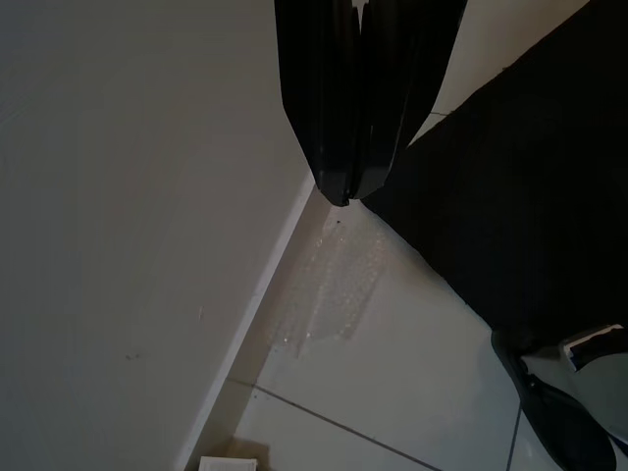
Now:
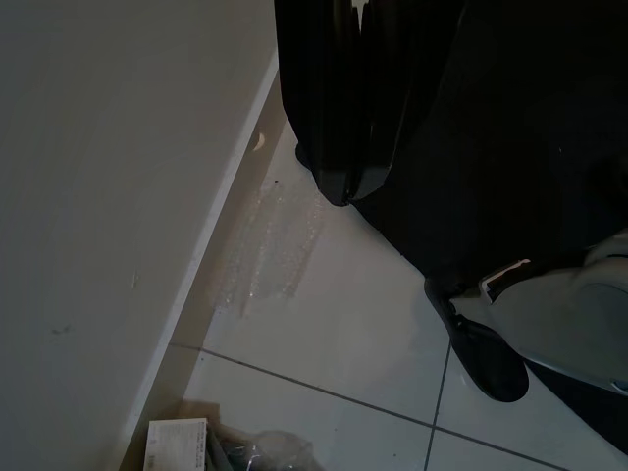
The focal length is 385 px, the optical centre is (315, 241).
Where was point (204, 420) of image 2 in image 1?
[254, 461]
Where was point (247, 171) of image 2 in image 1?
[312, 211]
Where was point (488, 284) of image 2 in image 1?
[571, 348]
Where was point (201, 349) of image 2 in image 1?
[255, 387]
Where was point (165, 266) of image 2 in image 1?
[229, 301]
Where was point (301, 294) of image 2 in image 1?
[359, 338]
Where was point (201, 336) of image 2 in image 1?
[256, 373]
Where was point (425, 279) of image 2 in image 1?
[492, 331]
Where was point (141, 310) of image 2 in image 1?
[204, 343]
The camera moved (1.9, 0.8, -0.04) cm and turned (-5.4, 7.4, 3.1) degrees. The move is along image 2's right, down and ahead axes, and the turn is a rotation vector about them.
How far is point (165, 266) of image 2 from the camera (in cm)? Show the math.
In image 1: (229, 301)
Lens distortion: small
With the camera's turn undone = (229, 301) rotated by (5.4, -7.4, -3.1) degrees = (179, 272)
Shift in x = 179 - 165 = 14 px
Pixels from centre = 179 - 315 = -136 px
Depth = (focal length * move right - pixels from centre * move ahead) / shift = (385 * 1.9 - (-136) * (-0.04)) / 14 = (731.5 - 5.44) / 14 = 726.06 / 14 = 51.9 cm
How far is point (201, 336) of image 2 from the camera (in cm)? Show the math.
In image 1: (256, 373)
Lens distortion: small
With the camera's turn undone = (256, 373) rotated by (5.4, -7.4, -3.1) degrees = (213, 341)
Shift in x = 213 - 201 = 12 px
Pixels from centre = 213 - 315 = -102 px
Depth = (focal length * move right - pixels from centre * move ahead) / shift = (385 * 1.9 - (-102) * (-0.04)) / 12 = (731.5 - 4.08) / 12 = 727.42 / 12 = 60.6 cm
